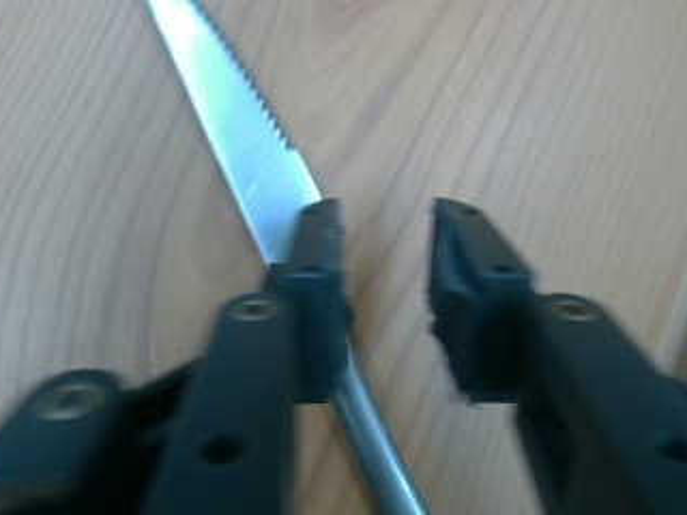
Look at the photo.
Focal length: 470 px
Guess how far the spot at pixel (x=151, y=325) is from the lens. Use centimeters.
12.9 centimeters

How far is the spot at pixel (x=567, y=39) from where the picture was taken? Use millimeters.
140 millimeters

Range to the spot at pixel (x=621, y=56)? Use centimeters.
14.1 centimeters

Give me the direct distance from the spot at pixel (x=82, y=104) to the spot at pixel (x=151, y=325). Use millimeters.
63 millimeters

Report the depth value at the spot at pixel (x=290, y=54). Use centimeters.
13.2 centimeters

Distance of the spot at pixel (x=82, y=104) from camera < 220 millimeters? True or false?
True

